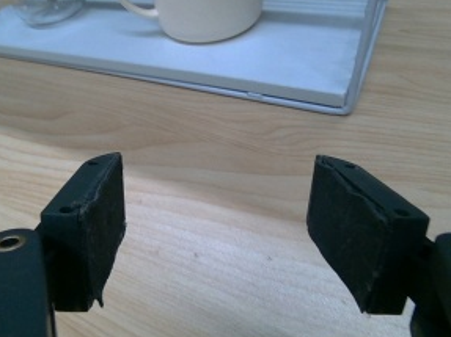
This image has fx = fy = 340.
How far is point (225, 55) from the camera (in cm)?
24.3
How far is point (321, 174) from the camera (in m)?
0.097
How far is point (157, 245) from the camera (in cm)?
16.7
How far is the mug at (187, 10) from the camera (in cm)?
25.6
